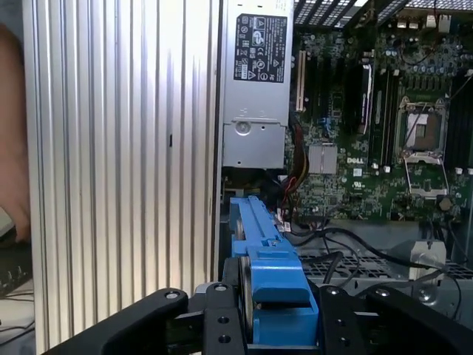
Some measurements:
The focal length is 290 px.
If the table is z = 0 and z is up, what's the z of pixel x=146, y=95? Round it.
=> 0 cm
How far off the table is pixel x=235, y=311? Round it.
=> 39 cm
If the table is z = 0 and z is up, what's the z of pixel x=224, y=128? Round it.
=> 17 cm
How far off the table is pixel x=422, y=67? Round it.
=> 3 cm
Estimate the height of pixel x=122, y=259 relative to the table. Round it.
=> 0 cm
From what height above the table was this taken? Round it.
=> 48 cm
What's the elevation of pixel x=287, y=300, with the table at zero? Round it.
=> 38 cm
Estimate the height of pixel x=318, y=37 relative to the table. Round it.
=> 2 cm
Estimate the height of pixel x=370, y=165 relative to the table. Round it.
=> 3 cm
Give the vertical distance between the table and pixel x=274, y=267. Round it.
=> 37 cm
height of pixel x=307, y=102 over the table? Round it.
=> 3 cm
